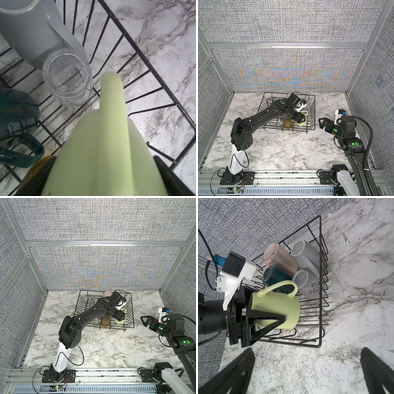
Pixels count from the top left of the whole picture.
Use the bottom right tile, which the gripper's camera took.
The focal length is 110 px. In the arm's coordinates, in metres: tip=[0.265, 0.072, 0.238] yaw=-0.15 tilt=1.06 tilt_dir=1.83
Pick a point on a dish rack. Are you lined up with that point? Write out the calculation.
Dish rack: at (320, 317)
Spot straight below the gripper: (360, 351)
Offset right in the image ≈ -0.038 m
Offset up in the image ≈ 0.058 m
Image right, in the arm's axes = (cos(yaw), sin(yaw)) = (cos(-0.15), sin(-0.15)) = (0.989, -0.149)
Image up, in the arm's axes = (-sin(yaw), cos(yaw)) = (0.149, 0.989)
Move = offset right × image right + offset up × image up = -0.038 × (0.989, -0.149) + 0.058 × (0.149, 0.989) = (-0.029, 0.063) m
New position = tip + move = (0.265, 0.072) + (-0.029, 0.063) = (0.236, 0.135) m
Distance to move = √((-0.029)² + 0.063²) = 0.069 m
Lined up (within 0.02 m)? 0.069 ≥ 0.02, so no
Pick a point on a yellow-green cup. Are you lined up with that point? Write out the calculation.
Yellow-green cup: at (290, 306)
Spot straight below the gripper: (360, 351)
Offset right in the image ≈ -0.102 m
Offset up in the image ≈ 0.087 m
Image right, in the arm's axes = (cos(yaw), sin(yaw)) = (cos(-0.15), sin(-0.15)) = (0.989, -0.149)
Image up, in the arm's axes = (-sin(yaw), cos(yaw)) = (0.149, 0.989)
Move = offset right × image right + offset up × image up = -0.102 × (0.989, -0.149) + 0.087 × (0.149, 0.989) = (-0.088, 0.101) m
New position = tip + move = (0.265, 0.072) + (-0.088, 0.101) = (0.177, 0.173) m
Distance to move = √((-0.088)² + 0.101²) = 0.134 m
Lined up (within 0.02 m)? 0.134 ≥ 0.02, so no
